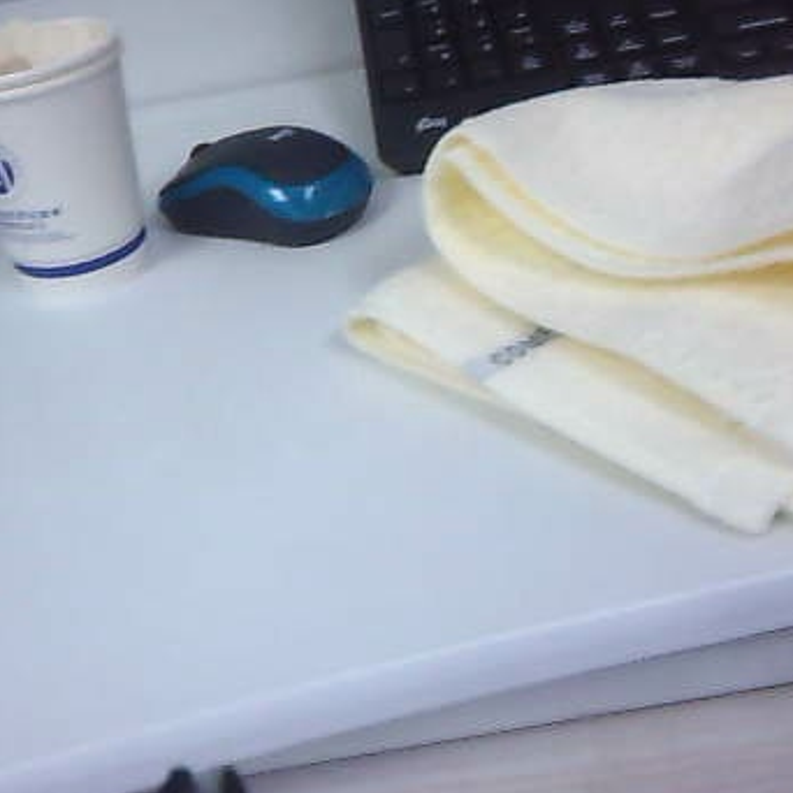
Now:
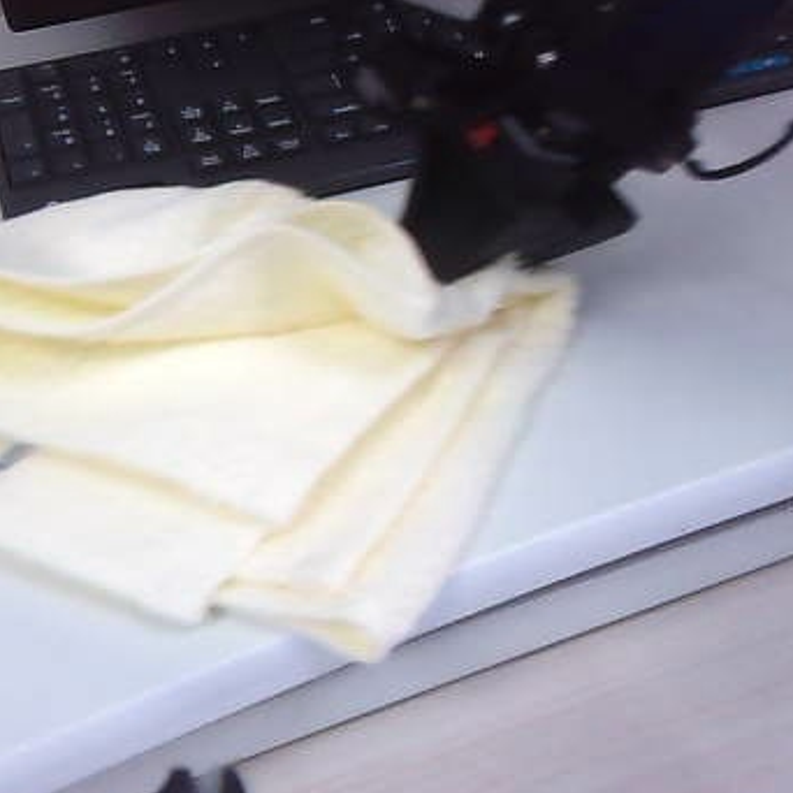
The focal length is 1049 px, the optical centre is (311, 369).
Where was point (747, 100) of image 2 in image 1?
out of view
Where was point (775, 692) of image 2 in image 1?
out of view
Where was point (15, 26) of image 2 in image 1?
out of view
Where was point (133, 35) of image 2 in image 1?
out of view
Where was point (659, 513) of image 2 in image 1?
out of view
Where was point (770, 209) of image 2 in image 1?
out of view
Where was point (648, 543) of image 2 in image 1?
out of view
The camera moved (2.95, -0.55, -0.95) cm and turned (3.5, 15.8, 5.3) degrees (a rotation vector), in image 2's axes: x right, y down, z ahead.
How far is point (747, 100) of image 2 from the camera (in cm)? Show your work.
Same point in image 1: out of view, so can't triangulate
Depth by eye ≈ 53.8 cm
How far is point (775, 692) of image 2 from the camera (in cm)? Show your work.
Same point in image 1: out of view, so can't triangulate
Depth by eye ≈ 29.7 cm
